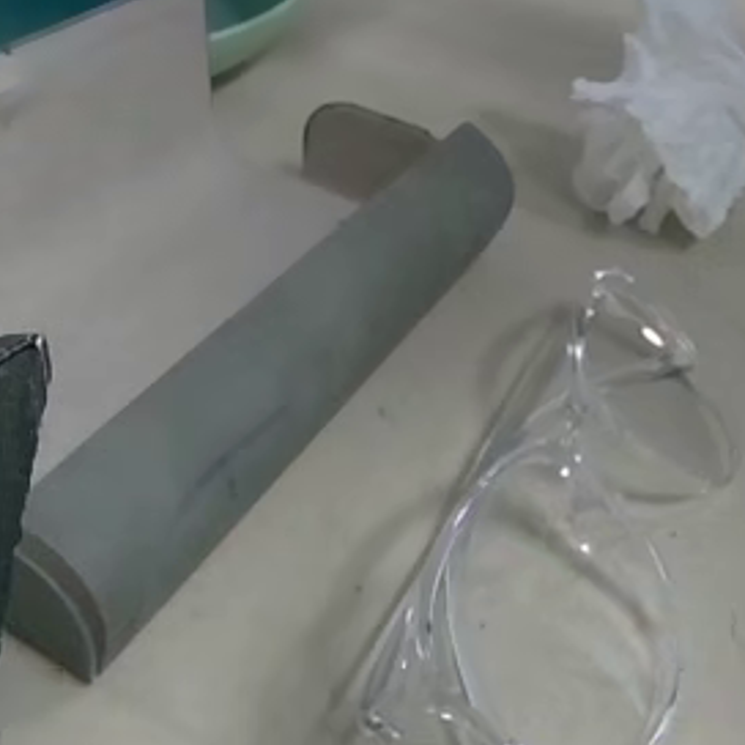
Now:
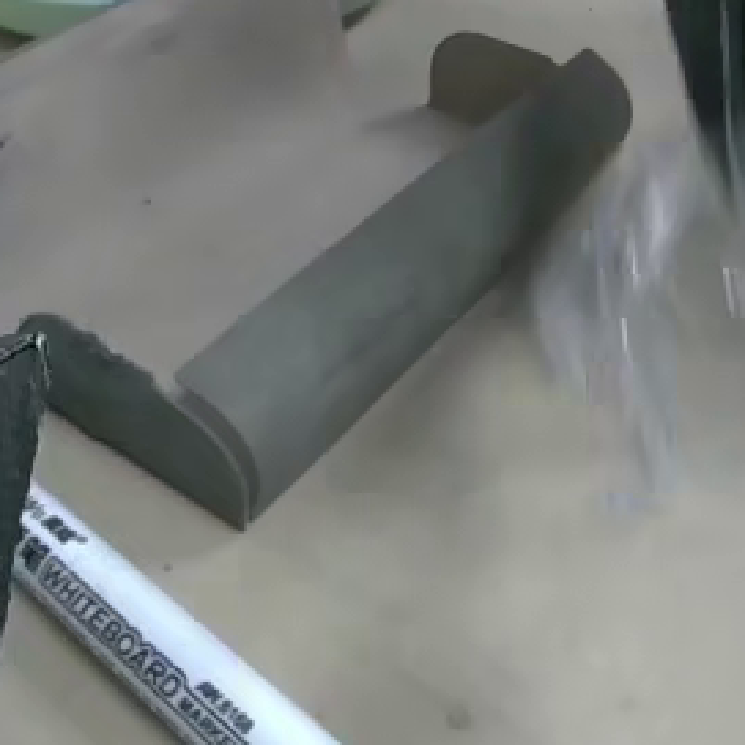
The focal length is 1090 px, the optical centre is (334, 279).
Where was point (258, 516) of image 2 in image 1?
[107, 665]
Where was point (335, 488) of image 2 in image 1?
[195, 625]
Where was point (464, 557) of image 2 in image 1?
[340, 705]
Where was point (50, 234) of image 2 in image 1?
out of view
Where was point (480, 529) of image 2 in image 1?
[358, 670]
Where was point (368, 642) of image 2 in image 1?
out of view
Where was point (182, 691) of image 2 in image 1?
out of view
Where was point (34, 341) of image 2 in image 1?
on the gripper
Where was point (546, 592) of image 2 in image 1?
out of view
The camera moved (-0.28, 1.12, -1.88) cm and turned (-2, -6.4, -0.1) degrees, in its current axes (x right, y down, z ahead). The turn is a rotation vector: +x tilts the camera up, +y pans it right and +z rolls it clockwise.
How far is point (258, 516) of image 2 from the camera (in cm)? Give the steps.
Match in image 1: (107, 665)
Lens distortion: small
With the camera's turn undone = (107, 665) rotated by (2, 6.4, 0.1) degrees = (233, 616)
Shift in y = 616 − 516 = 100 px
Pixels from centre = 616 − 279 = 337 px
Depth = (focal length × move down − pixels from centre × move ahead) / shift = (1090 × 1.12 − 337 × (-1.88)) / 100 = (1220.8 − (-633.56)) / 100 = 1854.36 / 100 = 18.5 cm
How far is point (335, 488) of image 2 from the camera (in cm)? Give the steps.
Match in image 1: (195, 625)
Lens distortion: small
With the camera's turn undone = (195, 625) rotated by (2, 6.4, 0.1) degrees = (318, 581)
Shift in y = 581 − 488 = 93 px
Pixels from centre = 581 − 279 = 302 px
Depth = (focal length × move down − pixels from centre × move ahead) / shift = (1090 × 1.12 − 302 × (-1.88)) / 93 = (1220.8 − (-567.76)) / 93 = 1788.56 / 93 = 19.2 cm
